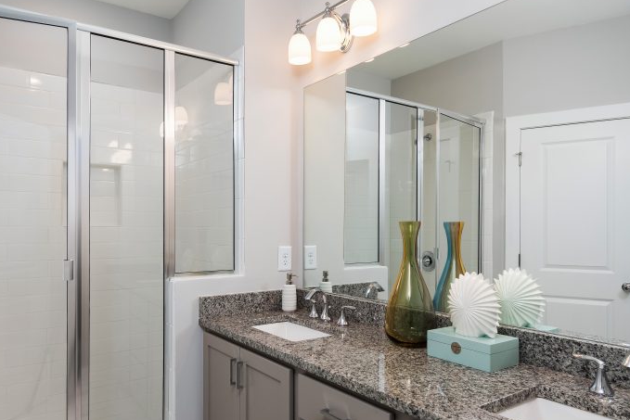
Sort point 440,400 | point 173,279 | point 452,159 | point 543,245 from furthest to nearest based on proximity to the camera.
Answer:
point 173,279 > point 452,159 > point 543,245 > point 440,400

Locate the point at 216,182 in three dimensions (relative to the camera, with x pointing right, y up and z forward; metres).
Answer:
(-0.47, 0.13, 2.16)

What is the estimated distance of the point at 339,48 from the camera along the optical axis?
2.05m

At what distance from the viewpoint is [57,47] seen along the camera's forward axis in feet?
6.01

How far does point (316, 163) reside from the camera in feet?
7.34

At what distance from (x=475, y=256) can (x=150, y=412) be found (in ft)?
4.97

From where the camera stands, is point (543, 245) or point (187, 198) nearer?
point (543, 245)

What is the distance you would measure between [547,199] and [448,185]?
0.35m

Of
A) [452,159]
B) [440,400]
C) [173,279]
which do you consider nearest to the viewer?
[440,400]

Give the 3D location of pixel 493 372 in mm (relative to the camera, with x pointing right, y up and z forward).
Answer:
(484, -445, 1227)

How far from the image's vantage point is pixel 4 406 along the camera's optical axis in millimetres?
1737

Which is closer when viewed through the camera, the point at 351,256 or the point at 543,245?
the point at 543,245

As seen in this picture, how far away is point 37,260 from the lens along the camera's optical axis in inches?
70.0

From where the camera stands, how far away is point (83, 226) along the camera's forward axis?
5.97 feet

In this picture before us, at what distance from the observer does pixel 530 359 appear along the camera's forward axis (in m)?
1.32

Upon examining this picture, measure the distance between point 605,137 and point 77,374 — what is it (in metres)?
2.00

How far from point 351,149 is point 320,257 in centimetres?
54

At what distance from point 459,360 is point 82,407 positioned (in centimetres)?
149

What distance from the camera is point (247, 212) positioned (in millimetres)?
2179

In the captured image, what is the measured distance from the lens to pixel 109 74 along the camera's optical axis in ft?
6.39

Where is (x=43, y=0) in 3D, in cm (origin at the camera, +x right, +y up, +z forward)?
(-150, 115, 255)

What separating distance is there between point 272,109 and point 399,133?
2.39 feet

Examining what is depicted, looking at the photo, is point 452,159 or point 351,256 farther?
point 351,256
